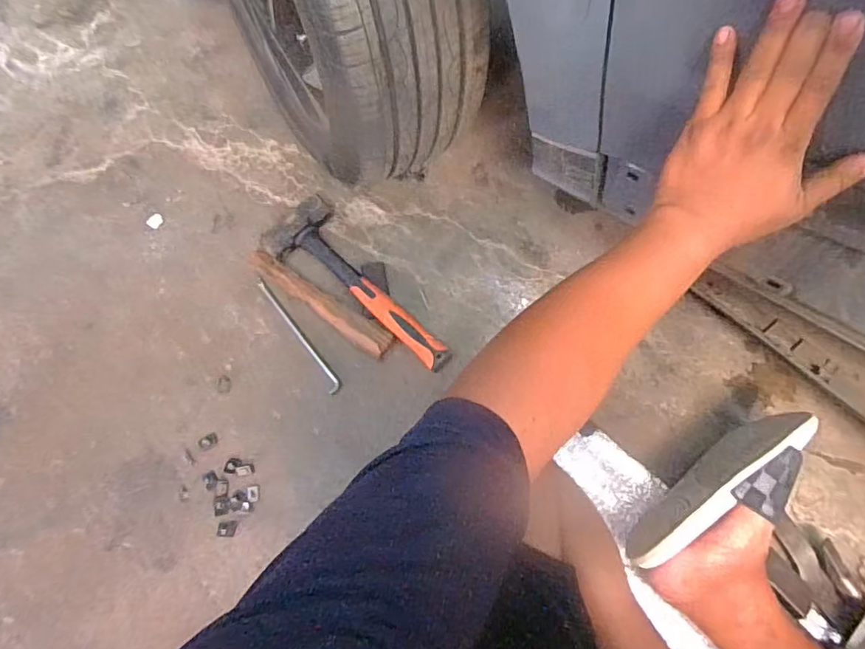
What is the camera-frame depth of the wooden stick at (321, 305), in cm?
84.2
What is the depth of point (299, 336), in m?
0.83
